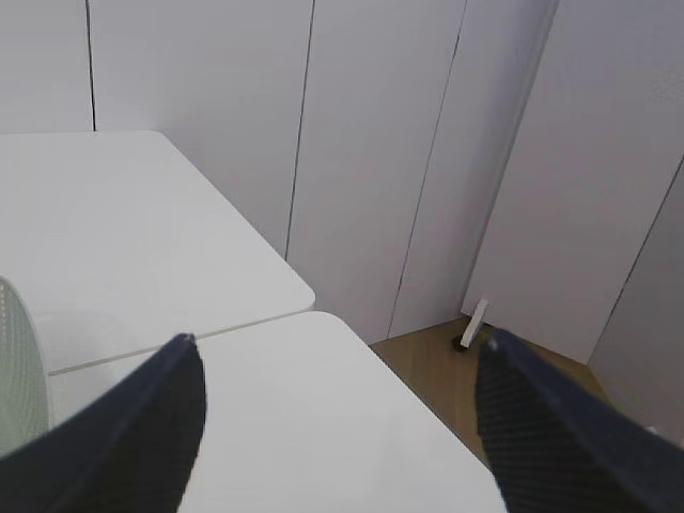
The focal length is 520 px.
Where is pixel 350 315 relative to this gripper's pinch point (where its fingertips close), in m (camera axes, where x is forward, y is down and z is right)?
(1.407, 0.208, 0.017)

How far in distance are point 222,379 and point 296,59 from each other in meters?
0.792

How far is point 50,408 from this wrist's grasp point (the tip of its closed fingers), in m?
0.207

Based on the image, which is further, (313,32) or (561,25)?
(561,25)

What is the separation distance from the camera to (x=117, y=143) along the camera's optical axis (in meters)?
0.884

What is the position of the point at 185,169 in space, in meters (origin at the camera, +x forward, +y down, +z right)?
(0.825, -0.104, -0.250)

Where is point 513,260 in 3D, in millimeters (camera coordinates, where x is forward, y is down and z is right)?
(1572, 73, 505)

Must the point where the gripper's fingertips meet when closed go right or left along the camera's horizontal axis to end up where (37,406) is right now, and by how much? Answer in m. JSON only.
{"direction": "left", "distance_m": 0.177}

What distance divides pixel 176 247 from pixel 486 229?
1.183m

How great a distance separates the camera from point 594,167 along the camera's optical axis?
1.346m

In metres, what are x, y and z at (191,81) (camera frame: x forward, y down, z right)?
(0.972, -0.284, -0.282)

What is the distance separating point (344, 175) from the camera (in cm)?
127.0

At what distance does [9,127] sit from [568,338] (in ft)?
4.770

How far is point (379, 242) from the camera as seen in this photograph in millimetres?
1447

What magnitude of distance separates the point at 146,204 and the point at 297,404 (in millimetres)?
399

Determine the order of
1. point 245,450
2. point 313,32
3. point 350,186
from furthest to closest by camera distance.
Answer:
point 350,186 → point 313,32 → point 245,450

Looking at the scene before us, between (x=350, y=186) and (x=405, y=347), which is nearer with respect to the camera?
(x=350, y=186)

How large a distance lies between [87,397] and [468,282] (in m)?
1.493

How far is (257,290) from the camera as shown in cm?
54.9

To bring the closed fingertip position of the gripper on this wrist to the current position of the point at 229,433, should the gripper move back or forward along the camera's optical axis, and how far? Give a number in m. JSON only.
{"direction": "forward", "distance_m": 0.257}

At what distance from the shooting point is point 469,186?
152.8cm

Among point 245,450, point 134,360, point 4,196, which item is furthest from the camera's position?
point 4,196

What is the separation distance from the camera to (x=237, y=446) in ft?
1.213

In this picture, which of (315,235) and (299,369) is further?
(315,235)

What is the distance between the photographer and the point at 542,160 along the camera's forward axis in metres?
1.432

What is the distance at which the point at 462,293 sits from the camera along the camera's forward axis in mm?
1772

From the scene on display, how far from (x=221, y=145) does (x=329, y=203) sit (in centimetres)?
32.3
